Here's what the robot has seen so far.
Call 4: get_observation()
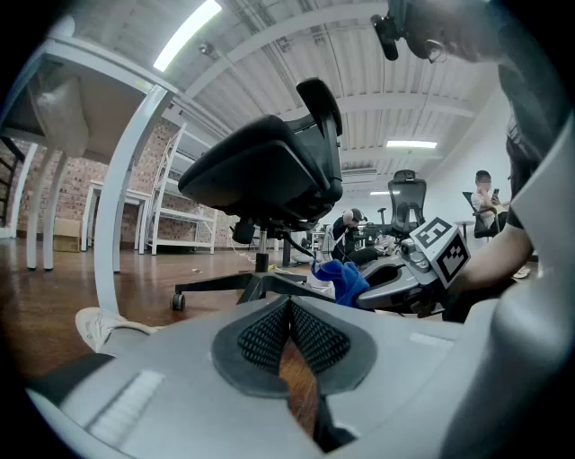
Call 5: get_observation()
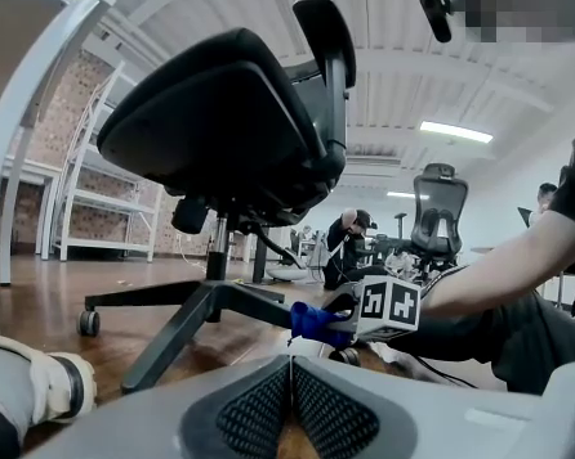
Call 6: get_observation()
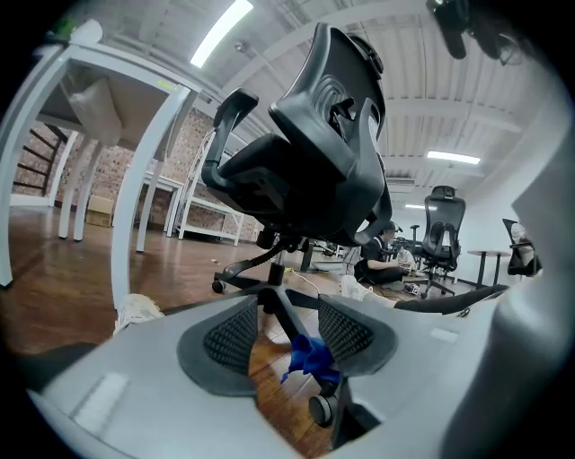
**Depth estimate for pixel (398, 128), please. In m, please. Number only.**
1.97

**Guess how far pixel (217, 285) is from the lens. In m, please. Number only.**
0.60

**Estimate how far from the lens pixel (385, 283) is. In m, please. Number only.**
1.26

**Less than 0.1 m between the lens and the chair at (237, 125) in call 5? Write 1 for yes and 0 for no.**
0

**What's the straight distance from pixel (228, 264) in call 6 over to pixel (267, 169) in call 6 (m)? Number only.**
1.14

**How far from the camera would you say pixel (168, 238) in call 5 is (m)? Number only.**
2.84

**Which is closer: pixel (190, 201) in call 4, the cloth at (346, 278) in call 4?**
cloth at (346, 278) in call 4

